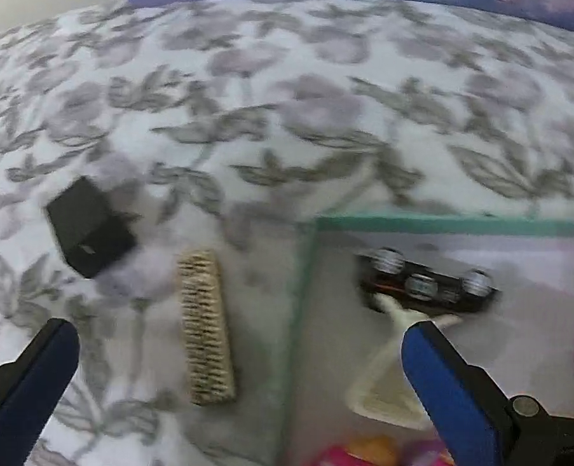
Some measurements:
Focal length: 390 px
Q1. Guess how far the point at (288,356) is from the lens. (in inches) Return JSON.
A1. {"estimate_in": 6.4}

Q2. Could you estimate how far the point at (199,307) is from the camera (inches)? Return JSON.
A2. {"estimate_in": 7.6}

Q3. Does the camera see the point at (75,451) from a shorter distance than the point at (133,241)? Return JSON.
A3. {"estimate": true}

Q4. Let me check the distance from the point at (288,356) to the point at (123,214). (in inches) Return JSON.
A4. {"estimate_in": 5.8}

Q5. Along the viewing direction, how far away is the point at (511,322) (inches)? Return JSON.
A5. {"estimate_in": 7.2}

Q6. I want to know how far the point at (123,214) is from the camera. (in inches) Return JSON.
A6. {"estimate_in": 9.5}

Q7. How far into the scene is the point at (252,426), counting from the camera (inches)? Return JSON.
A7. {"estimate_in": 7.0}

